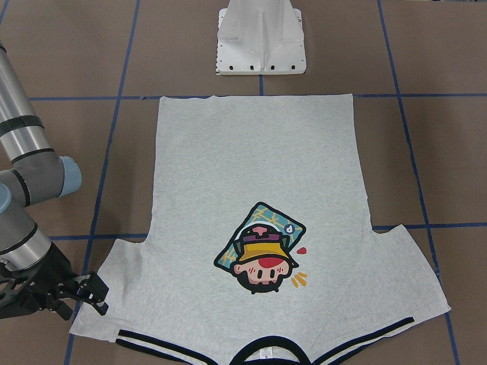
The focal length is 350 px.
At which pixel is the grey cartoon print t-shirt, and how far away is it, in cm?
(261, 245), 81.4 cm
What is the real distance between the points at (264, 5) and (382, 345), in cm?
86.0
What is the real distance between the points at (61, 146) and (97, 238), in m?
0.28
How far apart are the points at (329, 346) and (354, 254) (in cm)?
20.7
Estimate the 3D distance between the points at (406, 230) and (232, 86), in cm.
61.9
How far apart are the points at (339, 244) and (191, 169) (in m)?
0.41
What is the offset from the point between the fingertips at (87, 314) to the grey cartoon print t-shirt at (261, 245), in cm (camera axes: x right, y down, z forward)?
33.6, -11.6, 12.0
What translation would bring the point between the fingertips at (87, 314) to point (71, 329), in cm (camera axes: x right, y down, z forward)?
-4.7, 4.1, 2.6
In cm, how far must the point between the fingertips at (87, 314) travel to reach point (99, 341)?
7.1
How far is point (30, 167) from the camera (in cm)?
65.1
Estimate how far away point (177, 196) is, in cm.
85.9
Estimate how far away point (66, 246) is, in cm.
80.3
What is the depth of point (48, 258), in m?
0.59
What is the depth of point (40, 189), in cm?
64.9
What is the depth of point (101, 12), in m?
1.11
